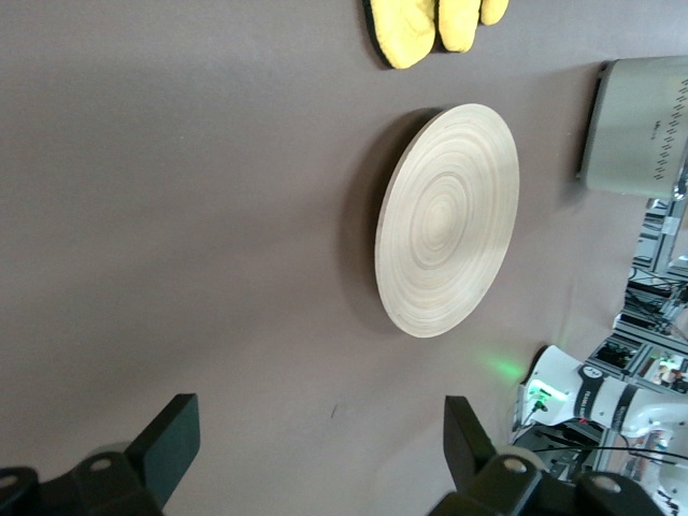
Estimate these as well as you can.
How far is the plate at column 449, row 221 from me, looking through this camera (mm)?

555 millimeters

If I drew a straight line from the point at column 562, row 290 to the plate at column 449, row 221, how long would it be (mm)?

621 millimeters

Relative to the camera, is the point at column 252, row 62 farther off than the point at column 459, row 184?

no

